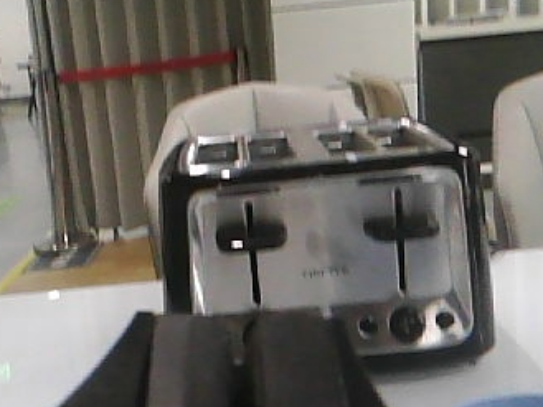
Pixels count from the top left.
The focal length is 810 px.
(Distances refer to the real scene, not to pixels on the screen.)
Operator: Please estimate how far point (347, 397) lies from point (410, 312). Roughly is fine.
Robot: 22 in
Operator: Please estimate how far point (451, 191) lies from point (502, 346). Roughly is fine.
Robot: 6 in
Operator: Please estimate how far point (316, 397) lies from point (391, 129). Roughly is fine.
Robot: 27 in
Operator: the depth at point (347, 397)? Roughly is fine.
Robot: 4 in
Operator: If I'm looking through this camera, how far away is point (542, 129)? Roughly is fine.
Robot: 58 in
Operator: For this image, determine the depth of point (451, 191). Roughly is fine.
Robot: 25 in
